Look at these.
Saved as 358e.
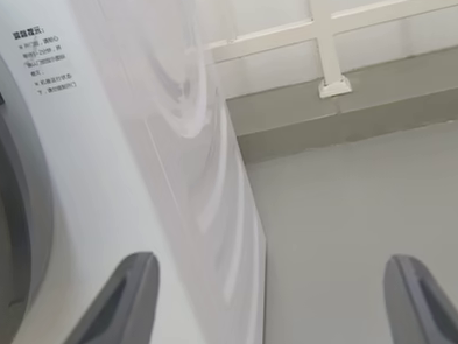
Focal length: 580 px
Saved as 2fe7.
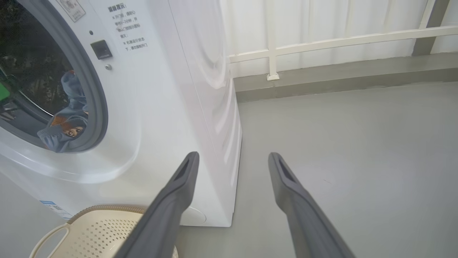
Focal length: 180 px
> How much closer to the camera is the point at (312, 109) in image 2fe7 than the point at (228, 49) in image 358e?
46.7 cm.
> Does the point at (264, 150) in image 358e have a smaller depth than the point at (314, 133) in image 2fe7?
No.
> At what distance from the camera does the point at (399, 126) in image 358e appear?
127.2 cm.
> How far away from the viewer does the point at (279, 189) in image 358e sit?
119.0 cm.
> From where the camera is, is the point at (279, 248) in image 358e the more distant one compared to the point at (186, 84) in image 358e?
Yes.
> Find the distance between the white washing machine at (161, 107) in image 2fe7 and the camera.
25.5 cm.
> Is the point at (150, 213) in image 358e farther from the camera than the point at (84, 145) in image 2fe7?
Yes.
